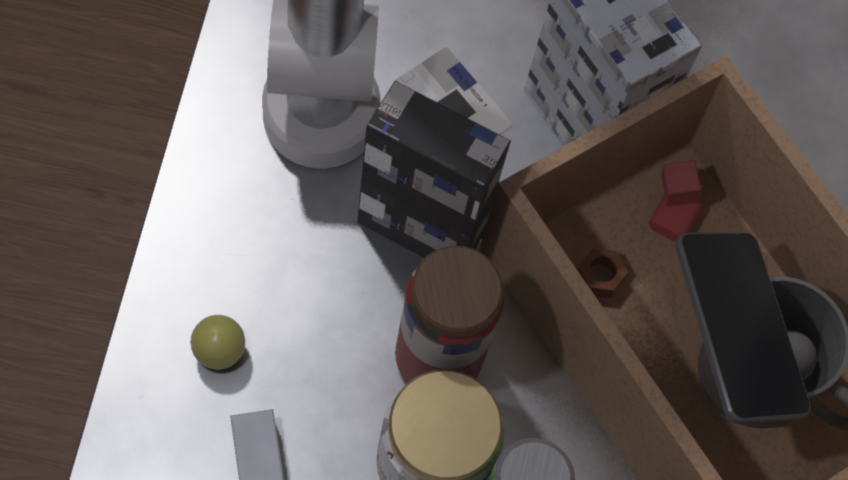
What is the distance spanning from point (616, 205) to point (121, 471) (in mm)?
425

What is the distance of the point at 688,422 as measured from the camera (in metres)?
1.187

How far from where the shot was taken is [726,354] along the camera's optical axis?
1.093 metres

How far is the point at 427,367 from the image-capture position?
112.0 centimetres

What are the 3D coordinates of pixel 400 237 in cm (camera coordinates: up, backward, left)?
(0.2, -121.0, 1.8)

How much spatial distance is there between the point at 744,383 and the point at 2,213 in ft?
4.441

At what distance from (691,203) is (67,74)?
4.160 feet

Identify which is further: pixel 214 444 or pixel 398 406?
pixel 214 444

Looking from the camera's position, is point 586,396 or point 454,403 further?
point 586,396

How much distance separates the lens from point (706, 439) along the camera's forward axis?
118.4cm

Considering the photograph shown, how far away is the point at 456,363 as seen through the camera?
1102 millimetres

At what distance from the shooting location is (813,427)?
119.3cm

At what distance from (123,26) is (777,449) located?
1.389 meters

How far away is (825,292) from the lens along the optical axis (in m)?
1.193

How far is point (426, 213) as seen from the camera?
1.146 m

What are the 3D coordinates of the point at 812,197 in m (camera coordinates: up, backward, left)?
(0.030, -1.139, -0.276)

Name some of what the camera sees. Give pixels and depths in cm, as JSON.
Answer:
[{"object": "box", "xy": [605, 60], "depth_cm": 111.8}, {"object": "charger", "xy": [674, 218], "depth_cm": 122.6}]

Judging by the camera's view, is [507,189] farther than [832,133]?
No
